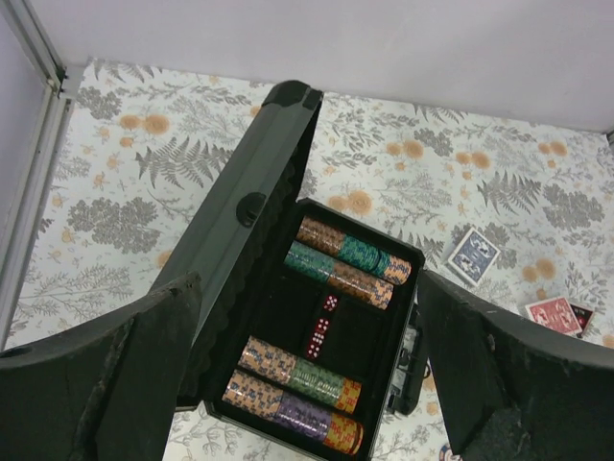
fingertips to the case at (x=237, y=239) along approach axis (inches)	4.1
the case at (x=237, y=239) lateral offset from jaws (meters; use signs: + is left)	0.056
